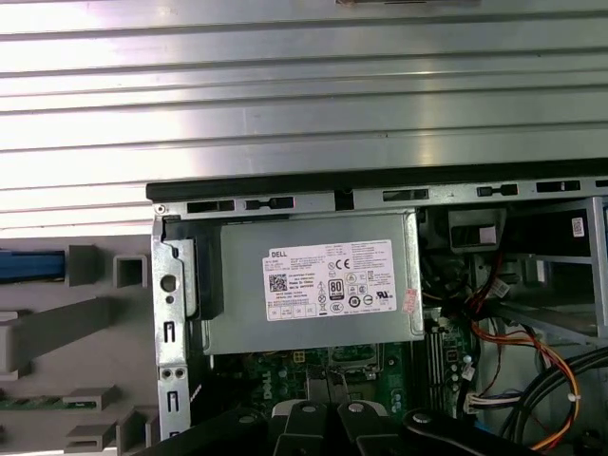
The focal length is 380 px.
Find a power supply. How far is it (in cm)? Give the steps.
Position in the image: (314, 289)
Opposite edges: (223, 288), (418, 276)
Size in the image = √((418 - 223)² + (288 - 276)²) = 195 px
Actual size ≈ 11.6 cm
Depth = focal length · actual size / size in the image = 380 · 11.6 / 195 = 22.6 cm
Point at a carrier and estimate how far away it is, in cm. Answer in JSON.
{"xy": [29, 264], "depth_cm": 29.1}
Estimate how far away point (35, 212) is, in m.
0.374
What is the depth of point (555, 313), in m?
0.286
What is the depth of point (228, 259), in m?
0.221
